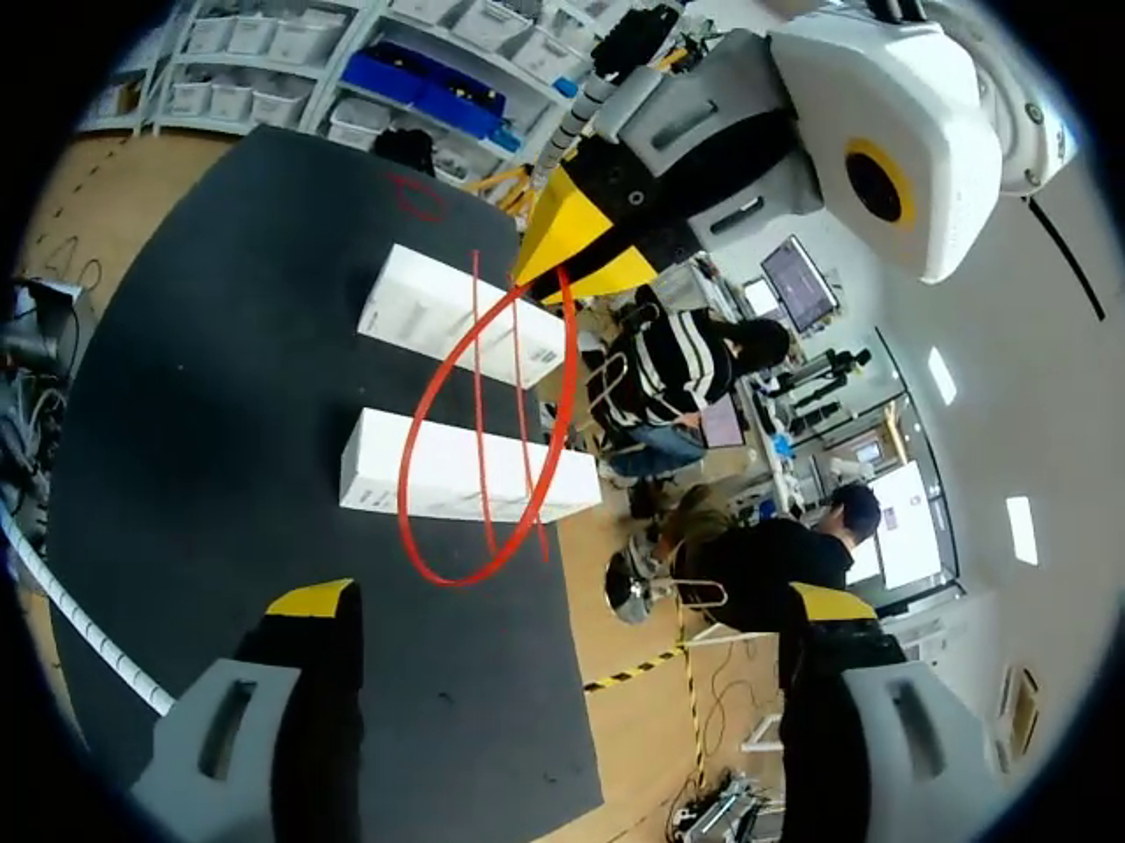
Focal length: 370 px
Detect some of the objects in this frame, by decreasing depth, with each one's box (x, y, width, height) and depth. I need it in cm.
computer monitor: [761, 235, 77, 99]; 191.2 cm
computer monitor: [701, 395, 44, 53]; 157.0 cm
white rectangular box: [359, 244, 207, 142]; 38.9 cm
white rectangular box: [339, 409, 262, 114]; 30.8 cm

